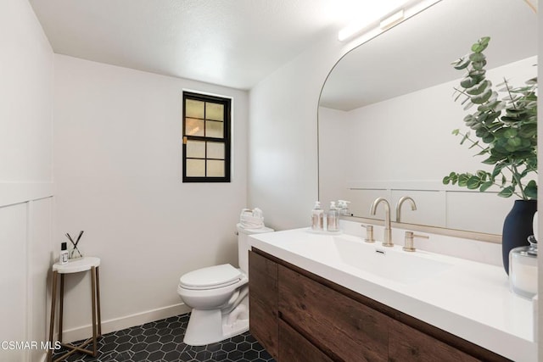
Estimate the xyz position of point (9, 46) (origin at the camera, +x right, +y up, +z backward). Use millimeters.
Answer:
(-1172, 604, -1197)

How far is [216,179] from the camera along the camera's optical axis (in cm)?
278

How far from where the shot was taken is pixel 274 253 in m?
1.38

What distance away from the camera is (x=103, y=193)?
2240 mm

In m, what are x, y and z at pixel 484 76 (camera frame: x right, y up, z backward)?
(0.73, 0.36, -0.92)

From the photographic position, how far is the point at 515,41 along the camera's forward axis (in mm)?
998

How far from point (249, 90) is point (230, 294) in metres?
2.03

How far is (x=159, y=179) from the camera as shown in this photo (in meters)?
2.46

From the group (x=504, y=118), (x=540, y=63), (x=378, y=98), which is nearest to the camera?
(x=540, y=63)

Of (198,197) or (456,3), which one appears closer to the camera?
(456,3)

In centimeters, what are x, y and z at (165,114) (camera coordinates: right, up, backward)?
(-98, 62, -249)

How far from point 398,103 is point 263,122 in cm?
138

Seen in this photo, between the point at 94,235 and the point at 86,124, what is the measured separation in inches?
36.0

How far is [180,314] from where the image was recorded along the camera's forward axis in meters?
2.50

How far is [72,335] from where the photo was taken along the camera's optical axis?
2.10 m

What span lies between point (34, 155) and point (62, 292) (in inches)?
41.9

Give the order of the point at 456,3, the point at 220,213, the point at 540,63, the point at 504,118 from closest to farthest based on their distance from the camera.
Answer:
the point at 540,63 → the point at 504,118 → the point at 456,3 → the point at 220,213

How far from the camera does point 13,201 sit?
47.7 inches

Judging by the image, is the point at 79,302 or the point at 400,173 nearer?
the point at 400,173

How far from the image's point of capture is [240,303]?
2254 mm

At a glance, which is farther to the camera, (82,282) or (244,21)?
(82,282)

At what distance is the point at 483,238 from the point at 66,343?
111 inches

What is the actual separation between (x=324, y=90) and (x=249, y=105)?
1.21 meters
